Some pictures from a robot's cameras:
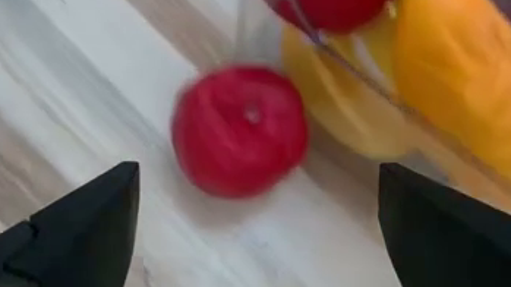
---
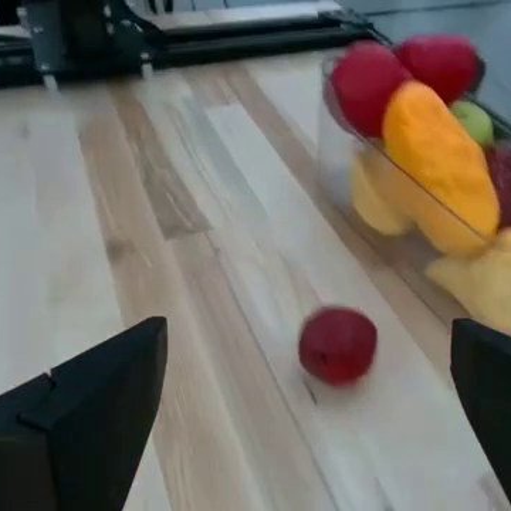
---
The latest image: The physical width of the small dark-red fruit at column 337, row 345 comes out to 4.4 cm.
